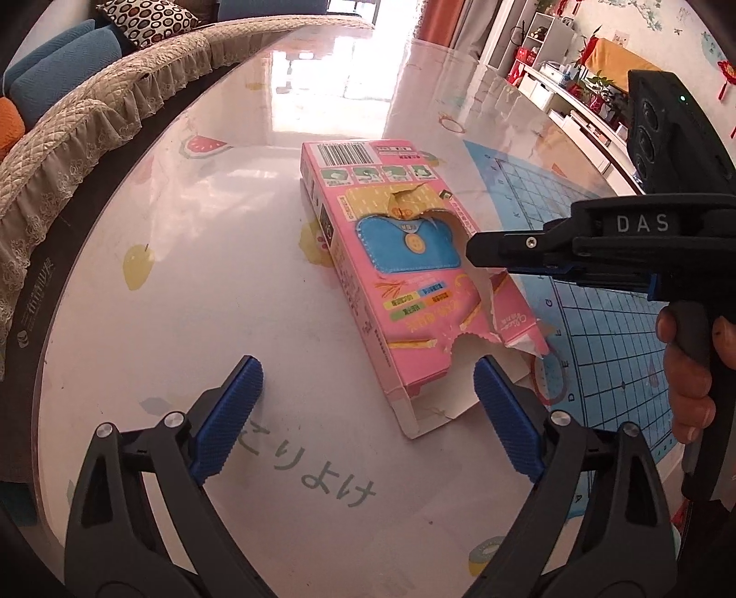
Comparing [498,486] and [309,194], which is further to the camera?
[309,194]

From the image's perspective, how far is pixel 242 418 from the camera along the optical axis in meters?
0.089

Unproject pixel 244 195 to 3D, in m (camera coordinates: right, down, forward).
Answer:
(-0.084, -0.062, 0.169)

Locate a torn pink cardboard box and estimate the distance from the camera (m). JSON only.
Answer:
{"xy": [391, 258], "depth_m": 0.128}

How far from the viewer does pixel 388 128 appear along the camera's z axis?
0.251 m

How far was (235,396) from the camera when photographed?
86 millimetres

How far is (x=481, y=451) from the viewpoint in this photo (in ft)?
0.373

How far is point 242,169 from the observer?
183 millimetres

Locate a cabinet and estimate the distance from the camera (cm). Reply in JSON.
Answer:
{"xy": [566, 92], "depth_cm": 132.7}

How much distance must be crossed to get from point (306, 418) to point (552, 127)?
0.680 m

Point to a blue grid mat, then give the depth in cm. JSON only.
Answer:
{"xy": [607, 331], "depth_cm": 17.0}

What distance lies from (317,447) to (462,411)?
2.70 inches

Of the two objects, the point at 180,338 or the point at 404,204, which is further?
the point at 404,204

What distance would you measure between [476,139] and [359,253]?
0.262 m

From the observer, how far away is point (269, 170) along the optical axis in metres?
0.186

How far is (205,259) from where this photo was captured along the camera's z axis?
0.139 meters

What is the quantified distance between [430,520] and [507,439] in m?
0.058

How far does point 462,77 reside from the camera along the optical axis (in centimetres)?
48.7

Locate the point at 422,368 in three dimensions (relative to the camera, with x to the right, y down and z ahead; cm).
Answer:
(2.1, 3.2, 10.8)

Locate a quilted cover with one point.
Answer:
(69, 152)

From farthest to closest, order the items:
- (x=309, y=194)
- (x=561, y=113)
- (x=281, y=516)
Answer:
(x=561, y=113), (x=309, y=194), (x=281, y=516)
